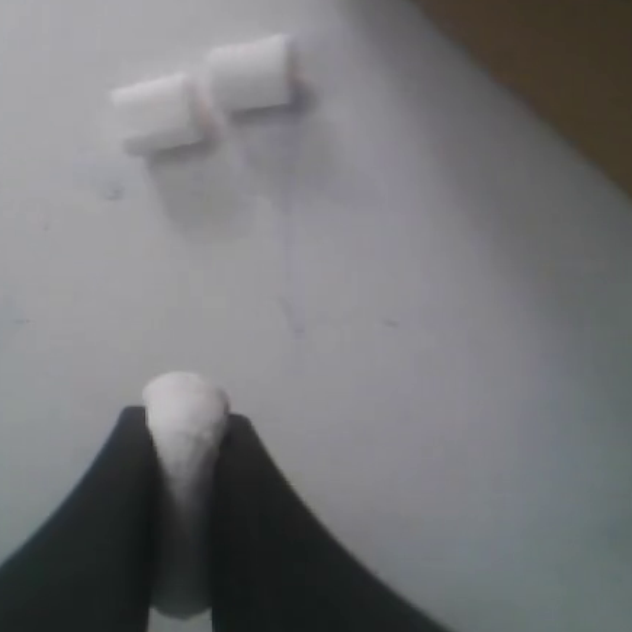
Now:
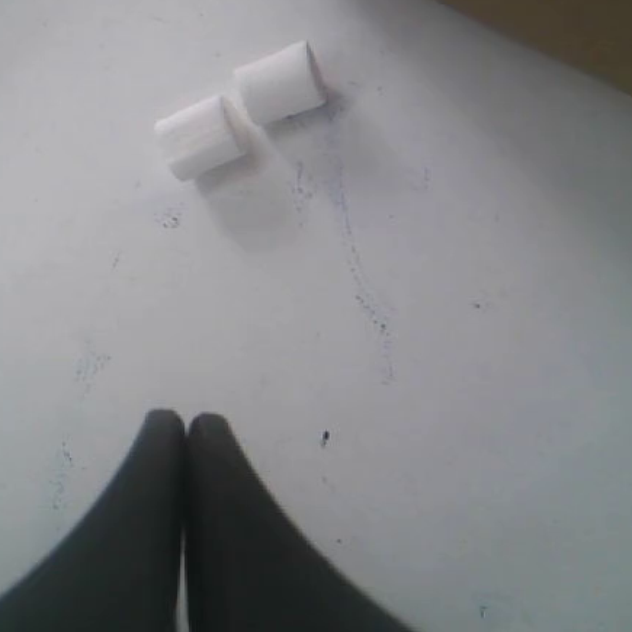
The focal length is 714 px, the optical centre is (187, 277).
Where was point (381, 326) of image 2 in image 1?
[307, 334]
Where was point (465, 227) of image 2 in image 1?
[404, 252]
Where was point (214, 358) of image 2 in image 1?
[138, 339]
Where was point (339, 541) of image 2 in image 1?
hidden
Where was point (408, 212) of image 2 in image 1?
[354, 228]
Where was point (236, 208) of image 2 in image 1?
[183, 192]
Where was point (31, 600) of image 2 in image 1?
on the gripper
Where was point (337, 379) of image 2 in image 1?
[256, 379]
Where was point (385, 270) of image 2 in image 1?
[321, 281]
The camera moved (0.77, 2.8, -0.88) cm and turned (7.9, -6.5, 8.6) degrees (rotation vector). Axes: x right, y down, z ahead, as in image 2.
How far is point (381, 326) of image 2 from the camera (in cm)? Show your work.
Same point in image 1: (307, 334)
Lens distortion: small
Without the rotation = (307, 334) rotated by (-7.9, 6.5, -8.6) degrees = (411, 412)
Parallax in y = 412 - 326 = 86 px
Pixels from centre = 412 - 277 = 135 px
Depth = (focal length * move down - pixels from centre * move ahead) / parallax = (714 * 2.8 - 135 * (-0.88)) / 86 = (1999.2 - (-118.8)) / 86 = 2118 / 86 = 24.6 cm
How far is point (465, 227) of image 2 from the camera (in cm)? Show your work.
Same point in image 1: (404, 252)
Lens distortion: small
Without the rotation = (404, 252) rotated by (-7.9, 6.5, -8.6) degrees = (497, 311)
Parallax in y = 311 - 227 = 84 px
Pixels from centre = 311 - 277 = 34 px
Depth = (focal length * move down - pixels from centre * move ahead) / parallax = (714 * 2.8 - 34 * (-0.88)) / 84 = (1999.2 - (-29.92)) / 84 = 2029.12 / 84 = 24.2 cm
